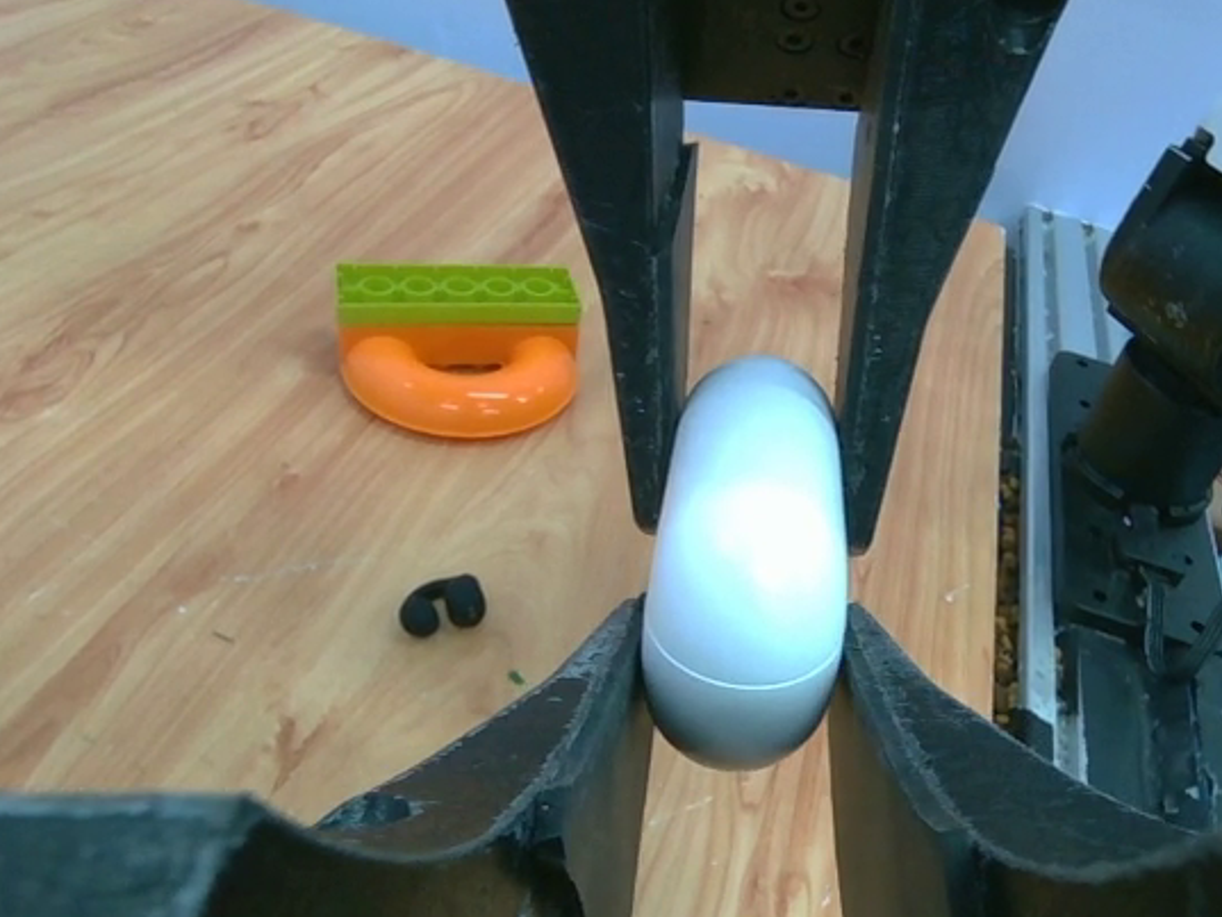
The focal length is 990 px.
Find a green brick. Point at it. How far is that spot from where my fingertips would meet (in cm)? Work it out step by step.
Where the fingertips would meet: at (743, 621), depth ≈ 14.9 cm
Green brick: at (390, 292), depth ≈ 39.1 cm
Forward = object depth − fingertip depth = 39.1 − 14.9 = 24.2 cm
Right of the fingertips ≈ -14.3 cm
Down from the fingertips ≈ -10.3 cm
Total distance = √(forward² + right² + down²) = √(24.2² + (-14.3)² + (-10.3)²) = 29.9 cm
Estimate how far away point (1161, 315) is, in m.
0.37
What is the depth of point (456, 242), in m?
0.49
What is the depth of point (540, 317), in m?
0.41
